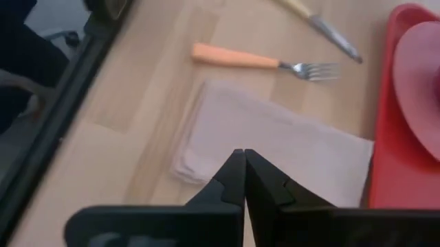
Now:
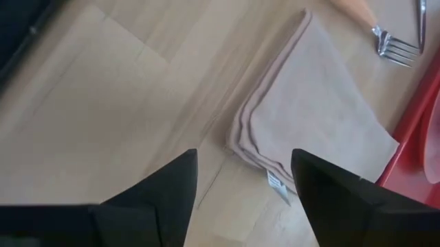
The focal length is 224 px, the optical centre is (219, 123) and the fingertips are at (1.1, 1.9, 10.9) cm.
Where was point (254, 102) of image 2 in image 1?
[184, 143]
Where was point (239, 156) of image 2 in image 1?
[181, 178]
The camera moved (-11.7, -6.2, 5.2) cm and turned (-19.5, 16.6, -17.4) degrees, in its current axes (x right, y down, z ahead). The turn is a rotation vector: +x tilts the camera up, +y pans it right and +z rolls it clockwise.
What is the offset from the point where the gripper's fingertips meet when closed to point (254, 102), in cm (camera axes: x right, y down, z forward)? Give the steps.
In image 1: (184, 143)
Lens distortion: small
Without the rotation = (184, 143) rotated by (19.5, -16.6, 17.4) degrees = (117, 40)
Shift in x = 117 − 254 = -137 px
Pixels from centre = 117 − 219 = -102 px
Depth = (focal length × move right − pixels from centre × move ahead) / shift = (224 × (-11.7) − (-102) × 5.2) / (-137) = (-2620.8 − (-530.4)) / (-137) = -2090.4 / (-137) = 15.3 cm
Right of the camera = (x − centre x) × depth / focal length = (254 − 219) × 15.3 / 224 = 2.4 cm
Down from the camera = (y − centre y) × depth / focal length = (102 − 123) × 15.3 / 224 = -1.4 cm
Offset = (right, down, depth) − fingertips = (2.4, -1.4, 15.3) − (1.1, 1.9, 10.9) = (1.3, -3.3, 4.4) cm
Between the fingers? no
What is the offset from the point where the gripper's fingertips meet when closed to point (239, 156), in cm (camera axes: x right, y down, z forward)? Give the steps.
In image 1: (181, 178)
Lens distortion: small
Without the rotation = (181, 178) rotated by (19.5, -16.6, 17.4) degrees = (106, 77)
Shift in x = 106 − 239 = -133 px
Pixels from centre = 106 − 219 = -113 px
Depth = (focal length × move right − pixels from centre × move ahead) / shift = (224 × (-11.7) − (-113) × 5.2) / (-133) = (-2620.8 − (-587.6)) / (-133) = -2033.2 / (-133) = 15.3 cm
Right of the camera = (x − centre x) × depth / focal length = (239 − 219) × 15.3 / 224 = 1.4 cm
Down from the camera = (y − centre y) × depth / focal length = (156 − 123) × 15.3 / 224 = 2.3 cm
Offset = (right, down, depth) − fingertips = (1.4, 2.3, 15.3) − (1.1, 1.9, 10.9) = (0.3, 0.4, 4.4) cm
Between the fingers? no
